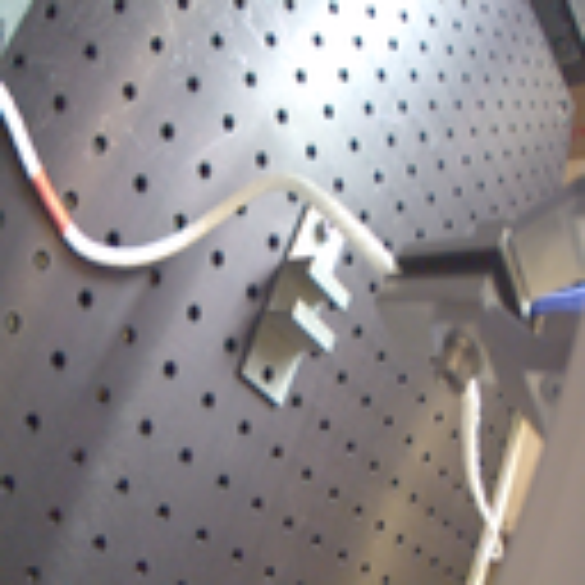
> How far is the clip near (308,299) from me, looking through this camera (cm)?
It's roughly 26.7cm from the lens.
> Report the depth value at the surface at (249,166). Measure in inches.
Close to 10.1in.
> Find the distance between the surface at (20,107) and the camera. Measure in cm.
About 18.8cm from the camera.
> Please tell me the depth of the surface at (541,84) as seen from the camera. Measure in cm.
46.0cm from the camera.
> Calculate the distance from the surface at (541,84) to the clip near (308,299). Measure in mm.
Approximately 369mm.
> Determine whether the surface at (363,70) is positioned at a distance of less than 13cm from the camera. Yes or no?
No
